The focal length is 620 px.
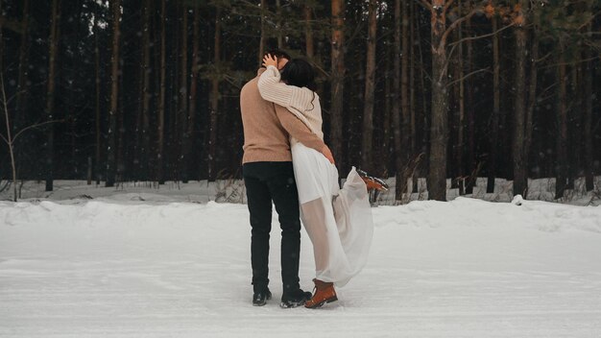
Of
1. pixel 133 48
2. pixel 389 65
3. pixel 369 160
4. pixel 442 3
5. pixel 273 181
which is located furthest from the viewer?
pixel 133 48

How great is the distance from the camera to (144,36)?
24875 mm

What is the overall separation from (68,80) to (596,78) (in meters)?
26.8

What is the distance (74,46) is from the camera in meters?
32.1

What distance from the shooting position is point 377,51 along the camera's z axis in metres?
29.3

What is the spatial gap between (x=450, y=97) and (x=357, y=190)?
17.6 m

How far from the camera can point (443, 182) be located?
13352 mm

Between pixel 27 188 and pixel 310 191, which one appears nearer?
pixel 310 191

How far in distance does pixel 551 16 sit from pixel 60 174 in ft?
88.1

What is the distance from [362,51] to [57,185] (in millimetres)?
13854

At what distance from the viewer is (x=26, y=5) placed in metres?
21.9

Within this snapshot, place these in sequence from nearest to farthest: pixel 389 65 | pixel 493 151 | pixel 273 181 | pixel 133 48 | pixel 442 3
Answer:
pixel 273 181 → pixel 442 3 → pixel 493 151 → pixel 389 65 → pixel 133 48

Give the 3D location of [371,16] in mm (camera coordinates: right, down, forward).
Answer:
(1835, -3957, 16250)

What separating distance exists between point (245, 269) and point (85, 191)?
16035 millimetres

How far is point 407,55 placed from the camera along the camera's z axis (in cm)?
2350

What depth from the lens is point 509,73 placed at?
29156mm

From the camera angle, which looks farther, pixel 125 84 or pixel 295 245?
pixel 125 84

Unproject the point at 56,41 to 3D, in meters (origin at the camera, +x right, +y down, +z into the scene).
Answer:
(-8.19, -4.27, 20.95)

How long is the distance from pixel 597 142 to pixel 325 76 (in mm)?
21540

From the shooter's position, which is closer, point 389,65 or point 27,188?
point 27,188

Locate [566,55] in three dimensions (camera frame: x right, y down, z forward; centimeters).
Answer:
(711, -304, 1667)

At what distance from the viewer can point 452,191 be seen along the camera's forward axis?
70.0ft

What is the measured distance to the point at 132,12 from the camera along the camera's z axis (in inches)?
1309
